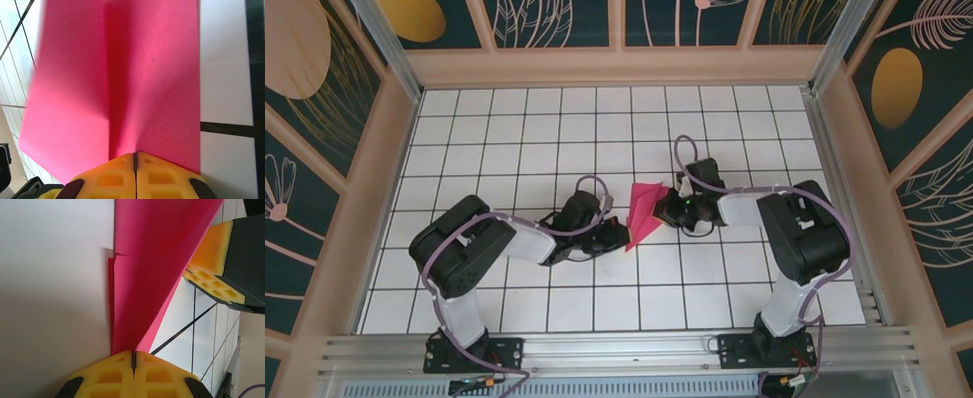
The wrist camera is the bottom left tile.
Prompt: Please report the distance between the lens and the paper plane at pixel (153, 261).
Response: 3.6 inches

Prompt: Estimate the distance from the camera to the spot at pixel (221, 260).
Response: 3.9 inches

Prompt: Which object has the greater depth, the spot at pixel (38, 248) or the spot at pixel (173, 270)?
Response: The spot at pixel (173, 270)

